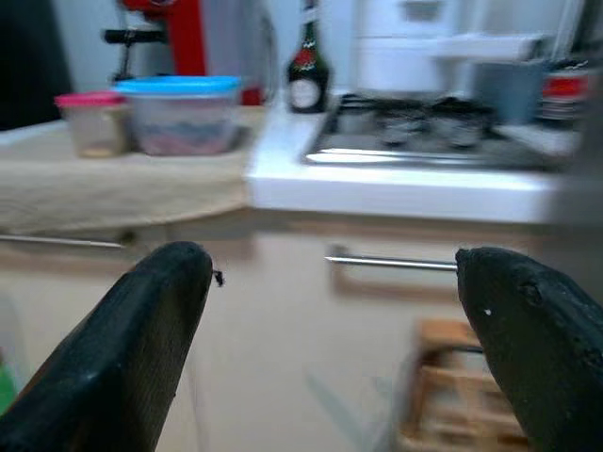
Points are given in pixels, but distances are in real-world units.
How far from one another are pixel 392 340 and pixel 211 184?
0.857ft

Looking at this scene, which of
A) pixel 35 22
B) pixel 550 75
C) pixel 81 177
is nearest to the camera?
pixel 81 177

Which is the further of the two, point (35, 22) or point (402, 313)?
point (35, 22)

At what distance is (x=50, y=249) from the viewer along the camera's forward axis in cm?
46.5

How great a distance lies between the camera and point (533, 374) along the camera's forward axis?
71 millimetres

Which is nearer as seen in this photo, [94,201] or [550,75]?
[94,201]

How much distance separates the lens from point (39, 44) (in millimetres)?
830

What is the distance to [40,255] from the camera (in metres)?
0.472

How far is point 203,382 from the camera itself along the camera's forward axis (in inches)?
20.17

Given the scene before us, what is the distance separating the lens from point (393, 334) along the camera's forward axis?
424 millimetres

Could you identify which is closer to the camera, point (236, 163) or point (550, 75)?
point (236, 163)

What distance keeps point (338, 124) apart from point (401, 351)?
0.974 ft

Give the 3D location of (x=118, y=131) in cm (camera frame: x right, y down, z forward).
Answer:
(-21.1, -10.4, 43.6)

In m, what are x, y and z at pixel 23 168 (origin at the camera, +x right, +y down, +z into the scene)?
(-0.305, -0.059, 0.415)

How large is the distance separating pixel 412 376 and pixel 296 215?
22.0 cm

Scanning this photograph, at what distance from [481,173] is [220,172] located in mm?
256

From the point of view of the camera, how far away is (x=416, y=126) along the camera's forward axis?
1.577 ft

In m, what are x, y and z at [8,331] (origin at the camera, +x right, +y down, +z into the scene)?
(-0.409, 0.154, 0.530)

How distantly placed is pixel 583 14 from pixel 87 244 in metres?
0.812

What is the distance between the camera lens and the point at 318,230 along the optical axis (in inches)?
15.63

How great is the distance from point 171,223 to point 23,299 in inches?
10.16

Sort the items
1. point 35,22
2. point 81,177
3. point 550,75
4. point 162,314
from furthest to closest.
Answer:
point 35,22 > point 550,75 > point 81,177 > point 162,314

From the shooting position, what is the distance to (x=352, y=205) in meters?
0.376
